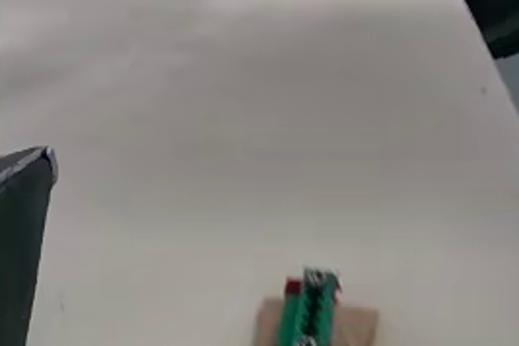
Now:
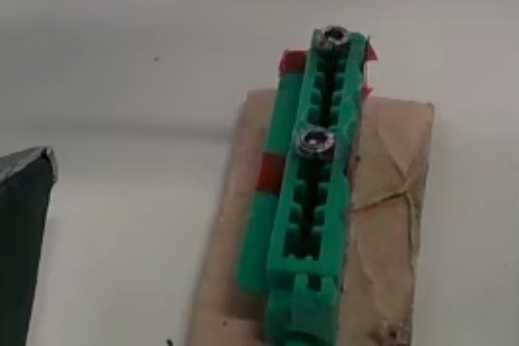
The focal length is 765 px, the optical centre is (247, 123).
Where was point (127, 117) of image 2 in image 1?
[187, 316]
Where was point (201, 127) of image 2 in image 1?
[234, 324]
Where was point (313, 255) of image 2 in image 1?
out of view
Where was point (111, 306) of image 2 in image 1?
out of view
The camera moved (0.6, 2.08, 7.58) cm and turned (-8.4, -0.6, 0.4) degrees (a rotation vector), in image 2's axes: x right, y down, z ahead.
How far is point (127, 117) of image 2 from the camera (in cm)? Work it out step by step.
In image 1: (187, 316)
Lens distortion: small
Corrected for the turn = (187, 316) rotated by (8.4, 0.6, -0.4) degrees = (197, 200)
Disparity in y = 200 - 117 = 83 px
Pixels from centre = 200 - 123 = 77 px
Depth = (focal length * move down - pixels from centre * move ahead) / disparity = (765 * 2.08 - 77 * 7.58) / 83 = (1591.2 - 583.66) / 83 = 1007.54 / 83 = 12.1 cm
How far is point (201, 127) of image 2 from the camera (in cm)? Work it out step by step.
In image 1: (234, 324)
Lens distortion: small
Corrected for the turn = (234, 324) rotated by (8.4, 0.6, -0.4) degrees = (243, 208)
Disparity in y = 208 - 127 = 81 px
Pixels from centre = 208 - 123 = 85 px
Depth = (focal length * move down - pixels from centre * move ahead) / disparity = (765 * 2.08 - 85 * 7.58) / 81 = (1591.2 - 644.3) / 81 = 946.9 / 81 = 11.7 cm
